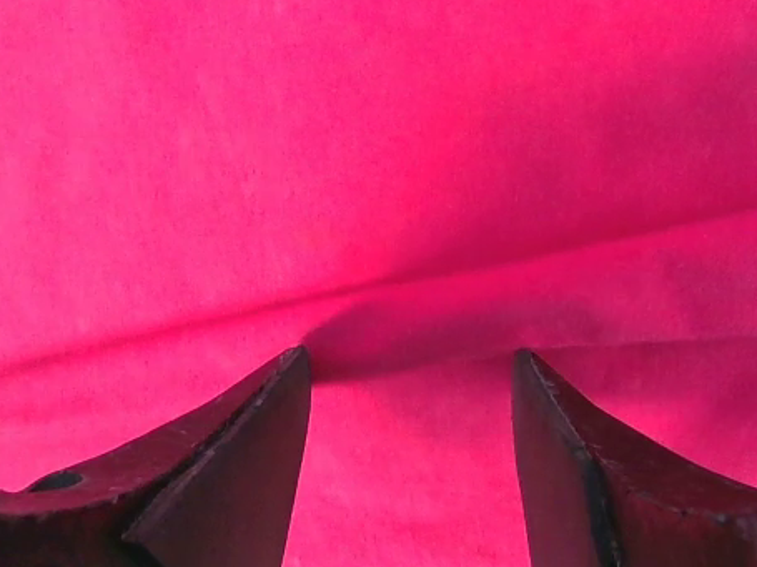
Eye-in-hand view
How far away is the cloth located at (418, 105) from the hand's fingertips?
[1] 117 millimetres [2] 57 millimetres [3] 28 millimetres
[2] 57 millimetres
